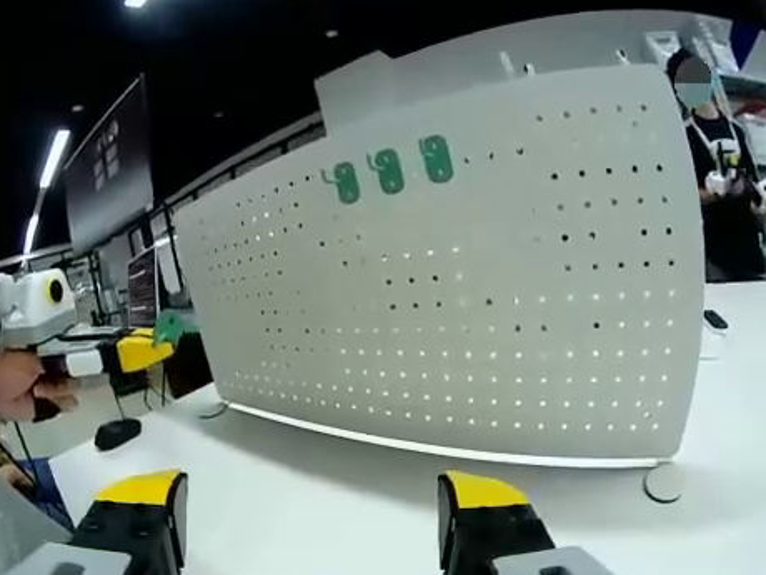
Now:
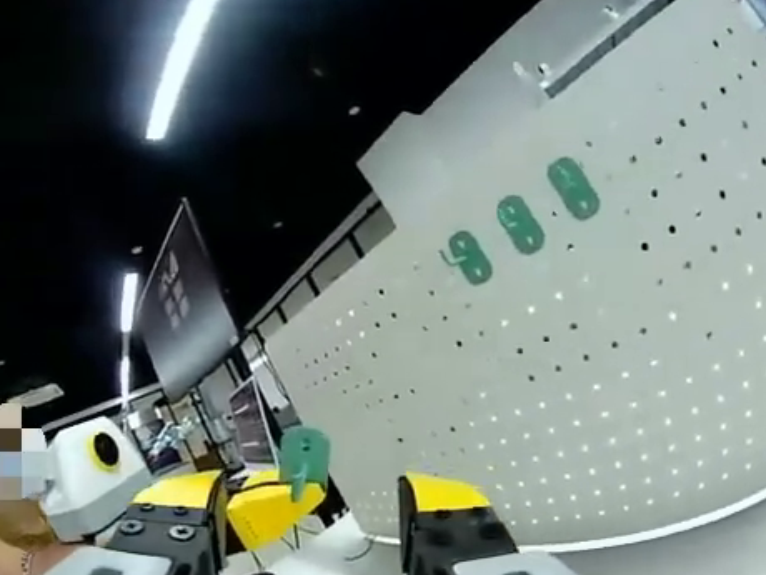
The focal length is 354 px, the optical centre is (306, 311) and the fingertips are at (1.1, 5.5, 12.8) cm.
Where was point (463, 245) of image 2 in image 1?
[344, 172]
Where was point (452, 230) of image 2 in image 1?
[340, 158]
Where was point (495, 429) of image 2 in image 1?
[357, 339]
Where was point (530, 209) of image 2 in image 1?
[400, 161]
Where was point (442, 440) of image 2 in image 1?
[312, 338]
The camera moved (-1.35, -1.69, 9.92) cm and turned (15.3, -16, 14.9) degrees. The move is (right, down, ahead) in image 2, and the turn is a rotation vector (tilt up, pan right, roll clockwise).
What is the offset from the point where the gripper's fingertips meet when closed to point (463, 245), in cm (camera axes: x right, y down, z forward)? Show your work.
In image 1: (344, 172)
Lens distortion: too large to triangulate
Depth ~ 26.0 cm
Right of the camera ~ 12.6 cm
Down from the camera ~ -5.3 cm
Offset = (right, down, depth) - fingertips = (12.6, -5.3, 26.0) - (1.1, 5.5, 12.8) = (11.5, -10.8, 13.2) cm
Between the fingers? no
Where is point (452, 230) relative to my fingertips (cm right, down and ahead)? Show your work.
In image 1: (340, 158)
Lens distortion: too large to triangulate
Depth ~ 26.4 cm
Right of the camera ~ 11.8 cm
Down from the camera ~ -6.5 cm
Offset = (right, down, depth) - fingertips = (11.8, -6.5, 26.4) - (1.1, 5.5, 12.8) = (10.7, -12.0, 13.6) cm
Between the fingers? no
